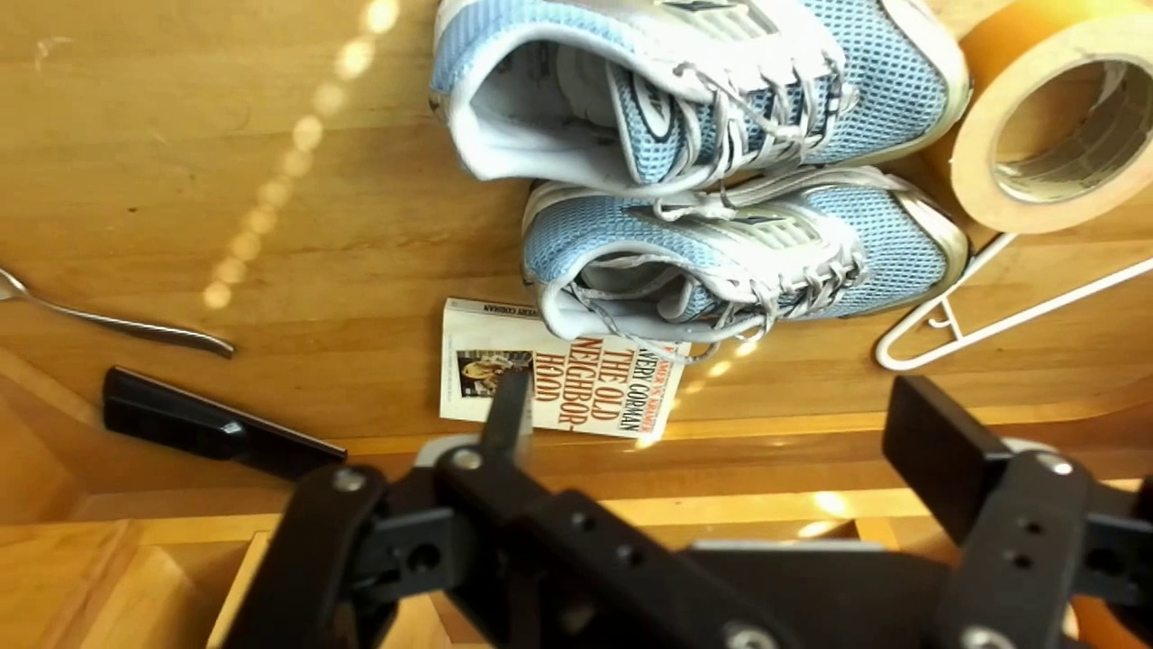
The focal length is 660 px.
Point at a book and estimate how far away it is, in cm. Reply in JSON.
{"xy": [606, 381], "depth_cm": 49.9}
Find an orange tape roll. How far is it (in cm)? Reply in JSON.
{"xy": [1047, 192], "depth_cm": 36.9}
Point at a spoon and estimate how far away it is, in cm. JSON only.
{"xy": [166, 334], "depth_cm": 49.4}
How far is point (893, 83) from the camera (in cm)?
31.5
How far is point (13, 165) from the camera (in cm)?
40.6
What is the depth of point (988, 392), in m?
0.525
